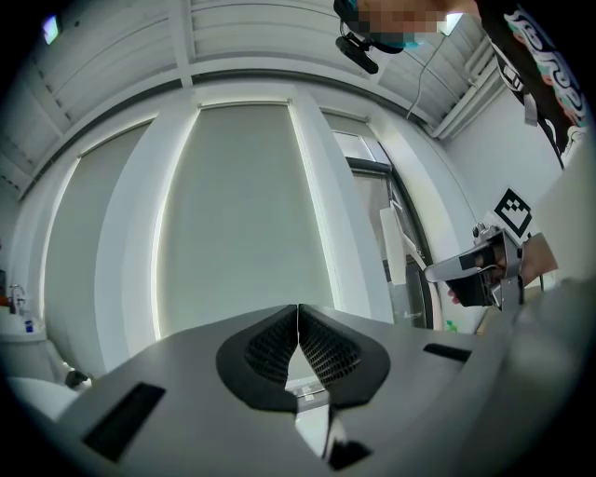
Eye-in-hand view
pixel 407,125 depth (from camera) = 129.5 cm.
pixel 427,235 or pixel 325,224 in front = Pixel 325,224.
pixel 257,115 distance to camera = 104.5 cm.
pixel 246,275 camera depth = 63.9 cm.
closer to viewer pixel 359,154 vs pixel 262,115 = Pixel 262,115.
pixel 246,275–pixel 262,115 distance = 141.2 cm.
